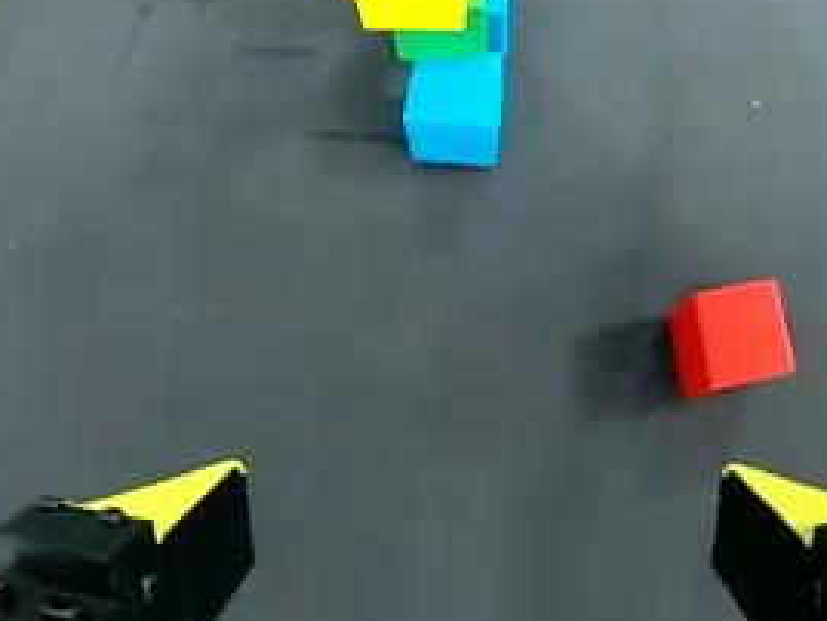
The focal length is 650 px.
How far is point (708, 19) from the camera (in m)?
0.254
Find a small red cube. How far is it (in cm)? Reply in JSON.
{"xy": [730, 333], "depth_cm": 18.6}
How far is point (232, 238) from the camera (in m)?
0.228
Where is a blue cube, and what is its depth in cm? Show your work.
Location: (456, 102)
Opposite edges: (453, 63), (453, 164)
Size in pixels = 164 - 63 = 101 px
Physical size ≈ 3.5 cm
Distance from the camera = focal length * physical size / size in pixels = 650 * 3.5 / 101 = 22.5 cm
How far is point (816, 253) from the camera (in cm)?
22.2
